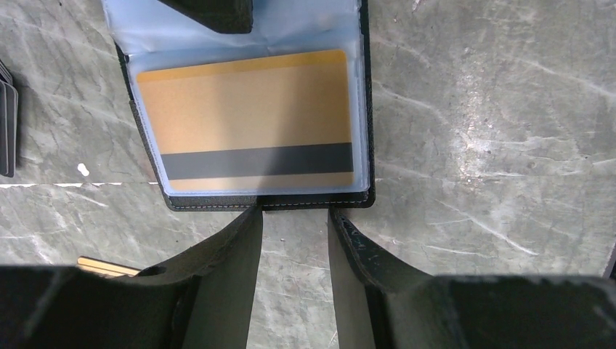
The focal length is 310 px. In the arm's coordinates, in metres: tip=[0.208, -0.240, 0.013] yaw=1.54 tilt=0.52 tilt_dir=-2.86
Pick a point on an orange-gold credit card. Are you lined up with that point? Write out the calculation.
Orange-gold credit card: at (249, 116)
Where the gripper would land: (294, 211)
Offset right in the picture ≈ -0.016 m
Offset up in the picture ≈ 0.048 m
Picture right, in the arm's axes = (cos(yaw), sin(yaw)) = (cos(1.54), sin(1.54)) = (0.031, 1.000)
Picture up, in the arm's axes = (-sin(yaw), cos(yaw)) = (-1.000, 0.031)
Move = offset right × picture right + offset up × picture up = -0.016 × (0.031, 1.000) + 0.048 × (-1.000, 0.031) = (-0.048, -0.015) m
Goal = tip + move = (0.208, -0.240) + (-0.048, -0.015) = (0.160, -0.255) m
Distance to move = √((-0.048)² + (-0.015)²) = 0.050 m
Lined up (within 0.02 m)? 0.050 ≥ 0.02, so no
